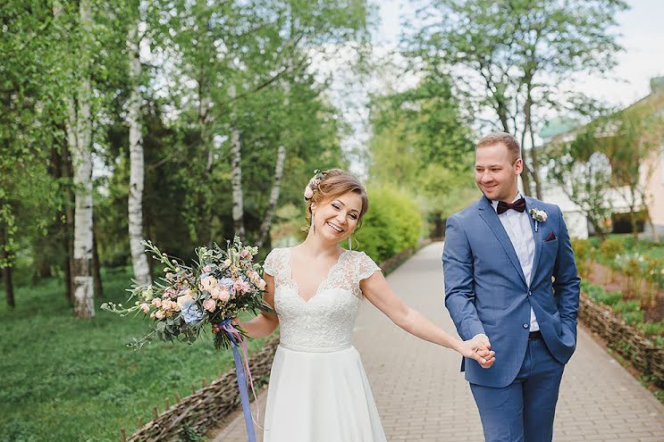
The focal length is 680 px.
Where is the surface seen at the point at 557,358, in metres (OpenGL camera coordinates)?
(1.24, -0.76, -3.72)

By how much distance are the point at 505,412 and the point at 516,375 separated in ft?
0.69

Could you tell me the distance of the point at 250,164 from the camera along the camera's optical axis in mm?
21460

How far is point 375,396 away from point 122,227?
15.9 metres

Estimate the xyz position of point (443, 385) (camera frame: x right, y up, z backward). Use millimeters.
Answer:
(1438, -2118, -8716)

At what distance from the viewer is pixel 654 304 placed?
1157 cm

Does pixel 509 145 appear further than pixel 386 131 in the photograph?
No

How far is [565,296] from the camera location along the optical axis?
3908 mm

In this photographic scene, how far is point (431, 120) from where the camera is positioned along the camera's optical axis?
2529cm

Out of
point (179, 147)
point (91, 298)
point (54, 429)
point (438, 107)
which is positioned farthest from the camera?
point (438, 107)

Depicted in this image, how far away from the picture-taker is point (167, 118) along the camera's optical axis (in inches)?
794

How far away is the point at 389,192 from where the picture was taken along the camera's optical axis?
28903 mm

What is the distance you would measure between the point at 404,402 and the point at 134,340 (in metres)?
5.05

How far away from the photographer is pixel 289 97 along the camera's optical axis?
18.0 meters

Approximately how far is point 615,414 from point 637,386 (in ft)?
4.19

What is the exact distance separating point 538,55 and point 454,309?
70.5 feet

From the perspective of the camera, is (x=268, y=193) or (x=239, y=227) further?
(x=268, y=193)

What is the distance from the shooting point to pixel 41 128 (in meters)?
9.41

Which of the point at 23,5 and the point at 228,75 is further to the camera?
the point at 228,75

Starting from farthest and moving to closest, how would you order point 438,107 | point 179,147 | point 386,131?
1. point 386,131
2. point 438,107
3. point 179,147

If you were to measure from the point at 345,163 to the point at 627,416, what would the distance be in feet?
68.6

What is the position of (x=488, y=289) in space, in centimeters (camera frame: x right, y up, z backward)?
(85, -38, -371)

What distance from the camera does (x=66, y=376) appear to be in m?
9.46
